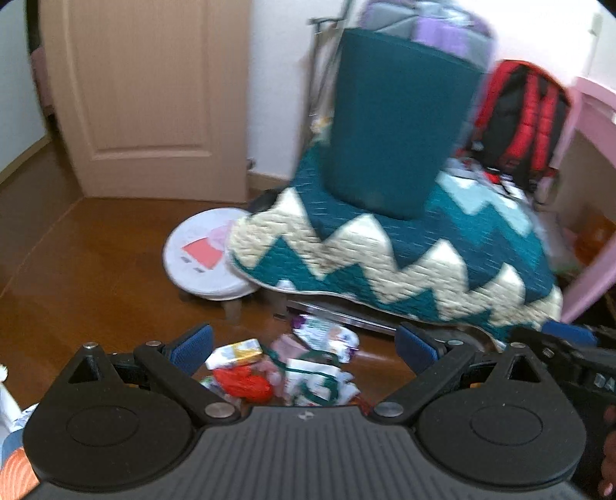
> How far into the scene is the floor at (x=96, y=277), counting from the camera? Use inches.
The depth is 30.6 inches.
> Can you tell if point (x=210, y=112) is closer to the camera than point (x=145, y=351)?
No
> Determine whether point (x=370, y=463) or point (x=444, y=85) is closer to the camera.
Point (x=370, y=463), by the look of it.
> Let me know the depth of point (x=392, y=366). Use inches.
It's about 28.0 inches away.
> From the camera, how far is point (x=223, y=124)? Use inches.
Approximately 31.8 inches.
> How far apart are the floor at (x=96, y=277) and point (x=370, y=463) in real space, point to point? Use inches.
My estimate is 40.1 inches.
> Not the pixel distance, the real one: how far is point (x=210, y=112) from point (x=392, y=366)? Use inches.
It comes to 35.8 inches.
